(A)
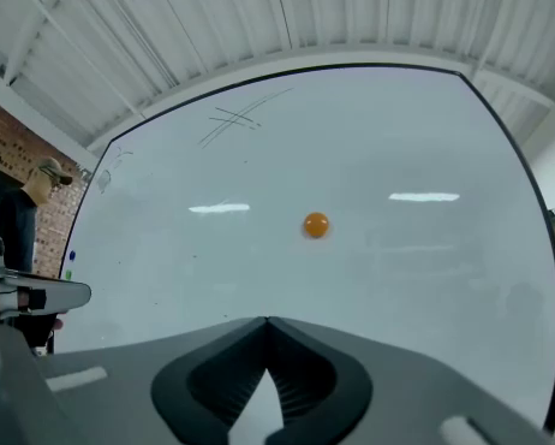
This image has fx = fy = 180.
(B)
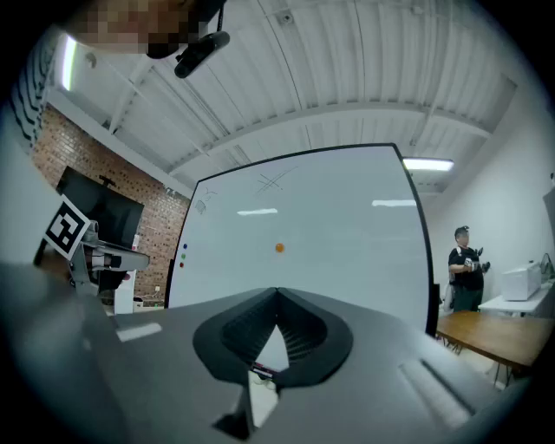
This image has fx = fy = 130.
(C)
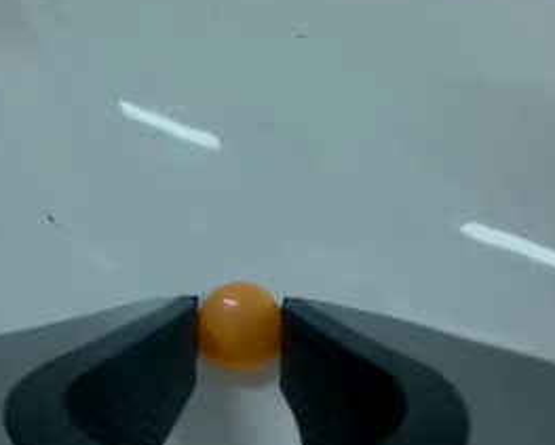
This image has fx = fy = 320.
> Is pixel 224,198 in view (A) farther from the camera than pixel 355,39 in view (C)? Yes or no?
Yes.
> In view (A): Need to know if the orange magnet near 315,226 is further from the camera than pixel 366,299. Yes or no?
Yes.
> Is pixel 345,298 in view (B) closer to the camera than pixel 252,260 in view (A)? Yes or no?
No.
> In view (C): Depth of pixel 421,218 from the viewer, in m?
0.137
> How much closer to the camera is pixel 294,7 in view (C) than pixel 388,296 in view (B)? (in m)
0.079
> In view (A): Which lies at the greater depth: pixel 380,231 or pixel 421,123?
pixel 421,123
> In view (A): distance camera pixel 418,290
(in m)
0.170
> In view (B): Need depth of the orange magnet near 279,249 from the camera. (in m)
0.452
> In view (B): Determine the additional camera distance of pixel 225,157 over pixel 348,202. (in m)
2.126
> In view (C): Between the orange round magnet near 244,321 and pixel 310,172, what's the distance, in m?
0.071
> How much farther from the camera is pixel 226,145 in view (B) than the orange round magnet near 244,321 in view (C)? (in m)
1.953
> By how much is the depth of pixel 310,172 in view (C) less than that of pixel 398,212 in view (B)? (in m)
0.201
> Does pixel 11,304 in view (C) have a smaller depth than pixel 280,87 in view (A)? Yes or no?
Yes.
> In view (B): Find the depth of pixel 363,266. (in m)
0.332
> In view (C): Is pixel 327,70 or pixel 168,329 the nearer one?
pixel 168,329
